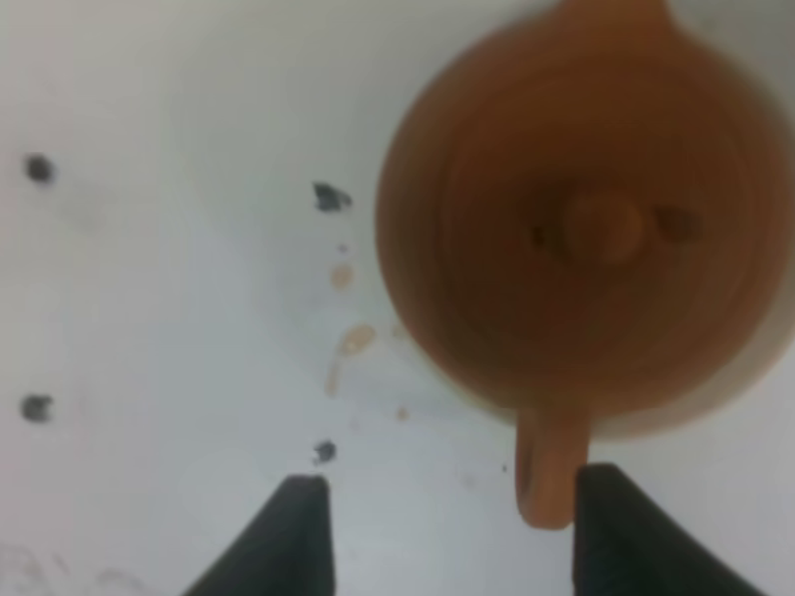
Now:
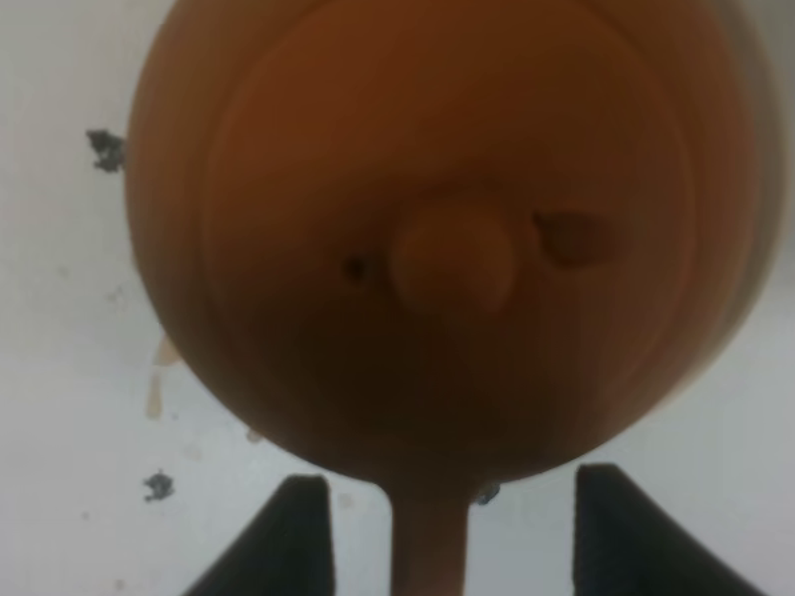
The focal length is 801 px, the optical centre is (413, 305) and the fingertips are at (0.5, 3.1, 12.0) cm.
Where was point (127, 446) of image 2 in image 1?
[305, 416]
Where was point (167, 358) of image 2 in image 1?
[346, 350]
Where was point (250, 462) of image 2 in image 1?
[397, 437]
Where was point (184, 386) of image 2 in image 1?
[355, 372]
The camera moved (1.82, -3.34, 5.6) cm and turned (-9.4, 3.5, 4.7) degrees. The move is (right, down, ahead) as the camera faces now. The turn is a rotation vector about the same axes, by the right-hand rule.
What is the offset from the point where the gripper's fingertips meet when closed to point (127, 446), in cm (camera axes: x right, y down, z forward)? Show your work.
Match in image 1: (305, 416)
Lens distortion: small
Without the rotation = (305, 416) rotated by (9.4, -3.5, -4.7) degrees = (260, 295)
Parallax in y = 295 - 446 = -151 px
Pixels from centre = 295 - 305 = -10 px
Depth = (focal length * move down - pixels from centre * move ahead) / parallax = (801 * (-3.34) - (-10) * 5.6) / (-151) = (-2675.34 - (-56)) / (-151) = -2619.34 / (-151) = 17.3 cm
Right of the camera = (x - centre x) * depth / focal length = (127 - 413) * 17.3 / 801 = -6.2 cm
Down from the camera = (y - centre y) * depth / focal length = (446 - 305) * 17.3 / 801 = 3.0 cm
From the fingertips = (right, down, depth) - fingertips = (-6.2, 3.0, 17.3) - (0.5, 3.1, 12.0) = (-6.7, -0.1, 5.3) cm
Would closing now pinch that exact spot? no
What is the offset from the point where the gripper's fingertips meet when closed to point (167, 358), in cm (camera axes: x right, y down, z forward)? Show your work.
Match in image 1: (346, 350)
Lens distortion: small
Without the rotation = (346, 350) rotated by (9.4, -3.5, -4.7) degrees = (295, 226)
Parallax in y = 226 - 358 = -132 px
Pixels from centre = 226 - 305 = -79 px
Depth = (focal length * move down - pixels from centre * move ahead) / parallax = (801 * (-3.34) - (-79) * 5.6) / (-132) = (-2675.34 - (-442.4)) / (-132) = -2232.94 / (-132) = 16.9 cm
Right of the camera = (x - centre x) * depth / focal length = (167 - 413) * 16.9 / 801 = -5.2 cm
Down from the camera = (y - centre y) * depth / focal length = (358 - 305) * 16.9 / 801 = 1.1 cm
From the fingertips = (right, down, depth) - fingertips = (-5.2, 1.1, 16.9) - (0.5, 3.1, 12.0) = (-5.7, -2.0, 4.9) cm
Would closing now pinch that exact spot? no
